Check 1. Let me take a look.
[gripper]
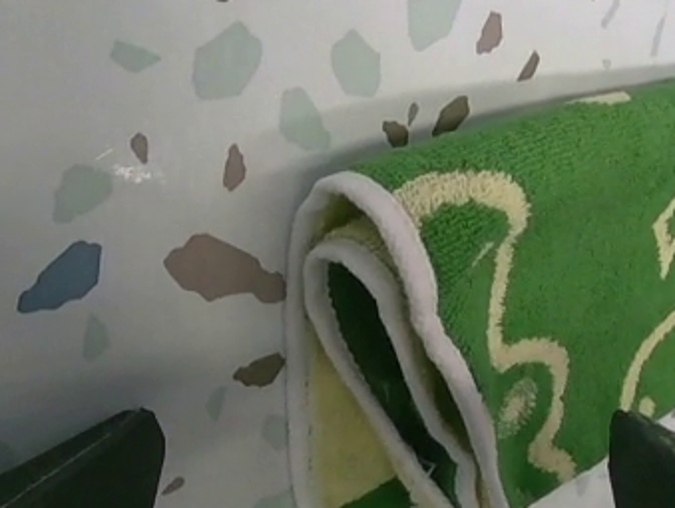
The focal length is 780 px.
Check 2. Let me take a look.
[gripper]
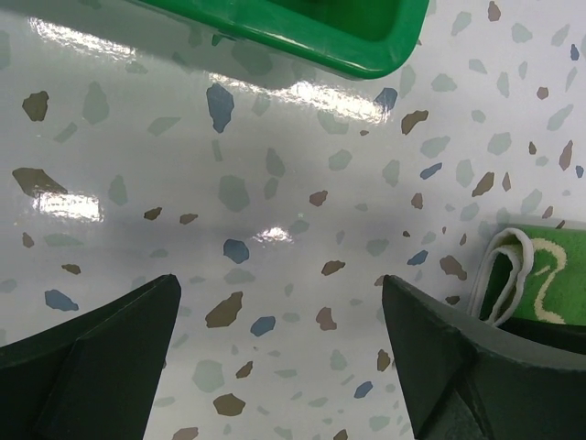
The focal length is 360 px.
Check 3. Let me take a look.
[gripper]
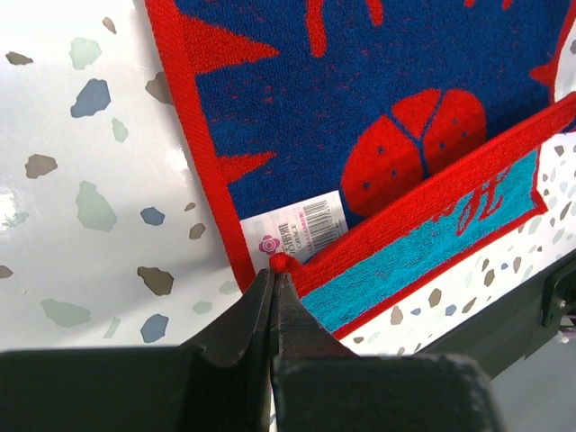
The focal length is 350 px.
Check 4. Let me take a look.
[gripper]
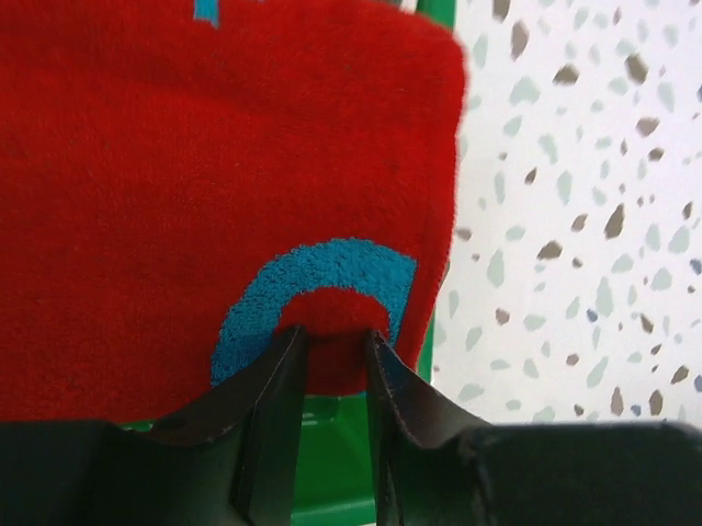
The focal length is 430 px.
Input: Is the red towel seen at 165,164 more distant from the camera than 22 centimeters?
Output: no
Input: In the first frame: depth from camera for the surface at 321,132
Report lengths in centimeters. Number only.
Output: 16
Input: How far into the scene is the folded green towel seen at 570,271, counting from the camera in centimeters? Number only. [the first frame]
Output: 22
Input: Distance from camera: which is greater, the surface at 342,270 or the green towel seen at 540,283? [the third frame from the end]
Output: green towel seen at 540,283
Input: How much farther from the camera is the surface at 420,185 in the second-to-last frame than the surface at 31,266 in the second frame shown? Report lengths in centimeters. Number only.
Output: 3
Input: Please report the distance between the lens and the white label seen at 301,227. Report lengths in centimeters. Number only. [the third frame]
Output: 18
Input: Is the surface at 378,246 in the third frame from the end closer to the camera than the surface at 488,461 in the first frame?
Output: no
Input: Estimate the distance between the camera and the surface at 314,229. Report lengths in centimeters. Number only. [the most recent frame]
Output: 12
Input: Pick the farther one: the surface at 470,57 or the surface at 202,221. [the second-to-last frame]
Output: surface at 470,57
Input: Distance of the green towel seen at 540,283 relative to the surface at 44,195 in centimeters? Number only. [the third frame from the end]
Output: 30
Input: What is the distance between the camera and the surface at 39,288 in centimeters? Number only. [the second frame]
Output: 16
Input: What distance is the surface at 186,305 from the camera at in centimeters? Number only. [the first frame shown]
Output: 15
